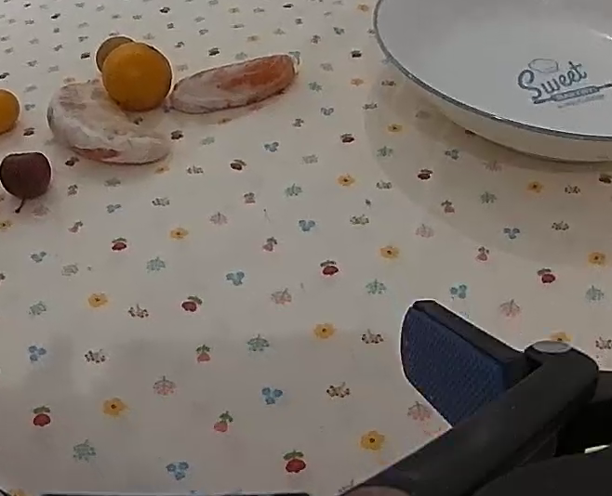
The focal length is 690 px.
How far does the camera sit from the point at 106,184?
32.9 cm

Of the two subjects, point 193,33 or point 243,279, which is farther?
point 193,33

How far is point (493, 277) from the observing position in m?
0.274

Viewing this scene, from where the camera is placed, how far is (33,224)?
310 millimetres

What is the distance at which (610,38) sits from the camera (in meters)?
0.388

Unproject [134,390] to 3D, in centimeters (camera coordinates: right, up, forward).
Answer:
(-6.0, -5.2, 24.1)

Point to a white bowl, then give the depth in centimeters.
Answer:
(559, 55), 38.2 centimeters

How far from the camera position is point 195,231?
29.9 centimetres

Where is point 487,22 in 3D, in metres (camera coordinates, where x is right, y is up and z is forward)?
(0.116, 0.133, 0.402)

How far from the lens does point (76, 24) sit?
0.464 meters

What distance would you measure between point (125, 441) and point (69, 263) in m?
0.094

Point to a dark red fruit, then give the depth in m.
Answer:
(24, 176), 0.313 m

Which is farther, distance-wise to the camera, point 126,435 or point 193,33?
point 193,33

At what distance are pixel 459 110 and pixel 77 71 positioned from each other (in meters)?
0.248

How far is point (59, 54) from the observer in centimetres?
43.3

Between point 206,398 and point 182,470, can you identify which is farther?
point 206,398

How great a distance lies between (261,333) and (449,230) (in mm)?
93

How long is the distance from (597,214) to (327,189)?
12.6 cm

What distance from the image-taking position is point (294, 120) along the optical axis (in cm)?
35.9
